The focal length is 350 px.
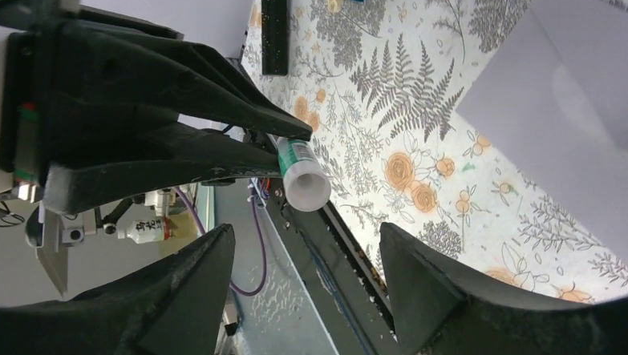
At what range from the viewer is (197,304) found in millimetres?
97

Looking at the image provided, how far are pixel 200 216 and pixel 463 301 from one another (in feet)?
3.438

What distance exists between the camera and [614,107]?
0.216 meters

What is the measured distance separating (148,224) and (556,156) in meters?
1.026

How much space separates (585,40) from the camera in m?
0.226

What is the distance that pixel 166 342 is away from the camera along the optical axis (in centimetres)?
7.6

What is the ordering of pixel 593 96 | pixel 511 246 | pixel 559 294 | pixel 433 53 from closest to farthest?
pixel 593 96, pixel 559 294, pixel 511 246, pixel 433 53

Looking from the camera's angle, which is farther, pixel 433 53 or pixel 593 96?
pixel 433 53

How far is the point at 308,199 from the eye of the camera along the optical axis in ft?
0.493

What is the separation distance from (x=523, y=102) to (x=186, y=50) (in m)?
0.236

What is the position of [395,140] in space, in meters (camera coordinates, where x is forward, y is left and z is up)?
(0.372, -0.086, 0.039)

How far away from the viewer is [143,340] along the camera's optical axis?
66mm

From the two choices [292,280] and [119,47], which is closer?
[119,47]

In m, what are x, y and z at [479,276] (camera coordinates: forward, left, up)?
(0.085, -0.041, -0.024)

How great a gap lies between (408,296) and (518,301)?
1.79 inches

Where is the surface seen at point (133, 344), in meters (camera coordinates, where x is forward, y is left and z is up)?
(0.063, 0.033, -0.031)

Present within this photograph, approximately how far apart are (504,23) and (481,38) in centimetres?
1.9

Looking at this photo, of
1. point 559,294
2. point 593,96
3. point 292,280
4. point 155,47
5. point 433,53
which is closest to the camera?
point 155,47

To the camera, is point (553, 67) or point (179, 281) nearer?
point (179, 281)

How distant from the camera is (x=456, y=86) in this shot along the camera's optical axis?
307 mm

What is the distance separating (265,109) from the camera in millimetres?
190

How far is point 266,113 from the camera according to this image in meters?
0.173

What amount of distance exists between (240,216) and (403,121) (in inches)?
19.85
